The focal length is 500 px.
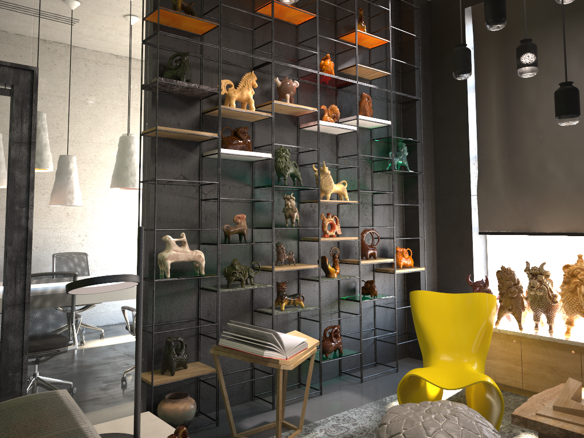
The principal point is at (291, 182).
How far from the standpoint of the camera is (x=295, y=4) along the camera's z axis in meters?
4.65

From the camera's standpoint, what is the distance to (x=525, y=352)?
4.10m

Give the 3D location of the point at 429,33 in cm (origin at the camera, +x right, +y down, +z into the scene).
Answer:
(155, -168, 569)

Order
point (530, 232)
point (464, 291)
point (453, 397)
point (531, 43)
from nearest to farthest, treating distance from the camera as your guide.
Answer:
point (531, 43)
point (453, 397)
point (530, 232)
point (464, 291)

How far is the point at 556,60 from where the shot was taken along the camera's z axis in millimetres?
4619

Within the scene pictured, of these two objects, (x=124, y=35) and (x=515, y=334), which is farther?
(x=515, y=334)

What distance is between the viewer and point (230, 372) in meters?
3.94

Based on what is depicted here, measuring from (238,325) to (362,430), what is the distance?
3.71ft

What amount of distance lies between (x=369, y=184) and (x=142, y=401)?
2878 millimetres

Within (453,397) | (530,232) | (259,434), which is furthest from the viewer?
(530,232)

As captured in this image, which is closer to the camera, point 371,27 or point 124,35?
point 124,35

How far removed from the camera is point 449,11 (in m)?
5.52

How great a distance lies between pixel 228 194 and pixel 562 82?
8.06ft

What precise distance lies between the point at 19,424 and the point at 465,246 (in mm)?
4719

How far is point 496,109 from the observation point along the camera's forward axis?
505 cm

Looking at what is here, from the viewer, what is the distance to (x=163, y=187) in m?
3.69

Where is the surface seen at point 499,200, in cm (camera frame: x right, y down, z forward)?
(204, 18, 497)

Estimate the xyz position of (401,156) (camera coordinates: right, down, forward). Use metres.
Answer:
(1.13, -0.27, 5.23)

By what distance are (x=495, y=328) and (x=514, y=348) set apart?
207 millimetres

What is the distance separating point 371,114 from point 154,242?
2563 mm

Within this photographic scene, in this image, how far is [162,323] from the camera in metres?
3.61

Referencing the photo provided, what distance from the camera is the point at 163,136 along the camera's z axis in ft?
12.0

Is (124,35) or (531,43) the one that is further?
(124,35)
